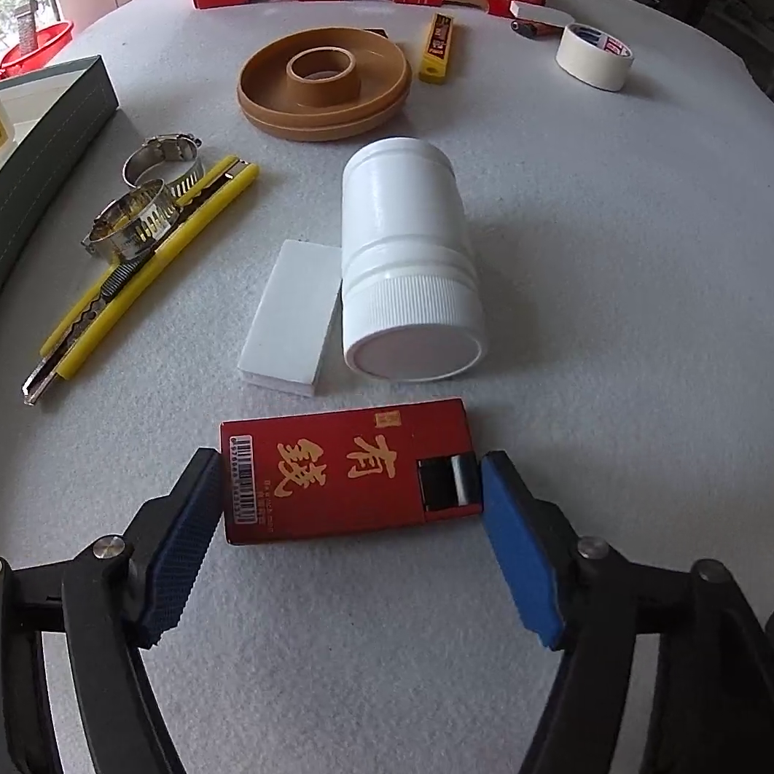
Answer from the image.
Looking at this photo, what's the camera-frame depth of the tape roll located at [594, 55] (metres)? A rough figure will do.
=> 0.21 m
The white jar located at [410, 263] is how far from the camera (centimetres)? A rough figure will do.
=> 11 cm
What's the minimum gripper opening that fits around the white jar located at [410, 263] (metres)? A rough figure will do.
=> 0.04 m
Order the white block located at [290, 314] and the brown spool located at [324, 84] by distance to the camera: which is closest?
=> The white block
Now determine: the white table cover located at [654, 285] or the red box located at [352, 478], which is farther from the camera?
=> The white table cover
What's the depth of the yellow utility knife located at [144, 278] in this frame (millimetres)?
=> 144 mm
